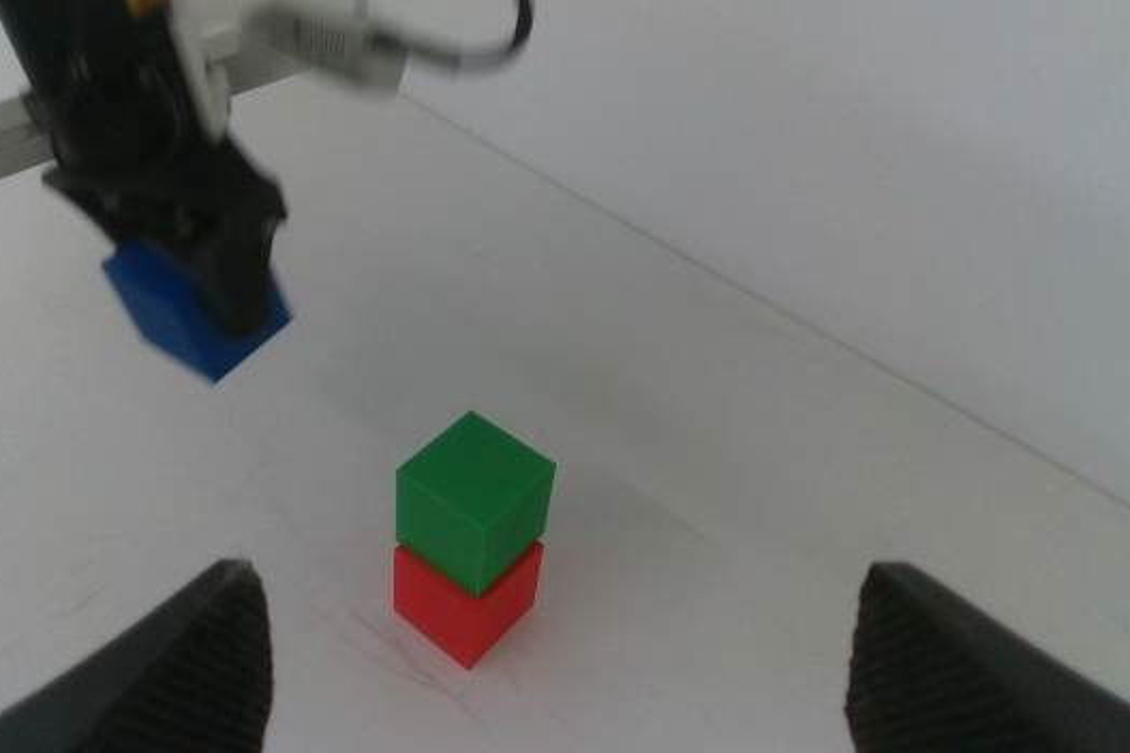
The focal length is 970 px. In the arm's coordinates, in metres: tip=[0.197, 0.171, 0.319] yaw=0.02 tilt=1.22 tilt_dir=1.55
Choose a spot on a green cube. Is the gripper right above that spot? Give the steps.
Green cube: pixel (476, 484)
Where the gripper would land: below the image
Error right in the image ~ 0.000 m
Error up in the image ~ 0.209 m
Image right, in the arm's axes = (cos(yaw), sin(yaw)) = (cos(0.02), sin(0.02)) = (1.000, 0.020)
Image up, in the arm's axes = (-sin(yaw), cos(yaw)) = (-0.020, 1.000)
Move = error right * image right + error up * image up = 0.000 * (1.000, 0.020) + 0.209 * (-0.020, 1.000) = (-0.004, 0.209) m
Goal = tip + move = (0.197, 0.171) + (-0.004, 0.209) = (0.193, 0.380) m
Distance to move = sqrt((-0.004)**2 + 0.209**2) = 0.209 m
Lined up (within 0.02 m)? 0.209 >= 0.02, so no
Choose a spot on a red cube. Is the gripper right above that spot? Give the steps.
Red cube: pixel (461, 621)
Where the gripper would land: below the image
Error right in the image ~ 0.000 m
Error up in the image ~ 0.194 m
Image right, in the arm's axes = (cos(yaw), sin(yaw)) = (cos(0.02), sin(0.02)) = (1.000, 0.020)
Image up, in the arm's axes = (-sin(yaw), cos(yaw)) = (-0.020, 1.000)
Move = error right * image right + error up * image up = 0.000 * (1.000, 0.020) + 0.194 * (-0.020, 1.000) = (-0.004, 0.194) m
Goal = tip + move = (0.197, 0.171) + (-0.004, 0.194) = (0.193, 0.365) m
Distance to move = sqrt((-0.004)**2 + 0.194**2) = 0.194 m
Lined up (within 0.02 m)? 0.194 >= 0.02, so no
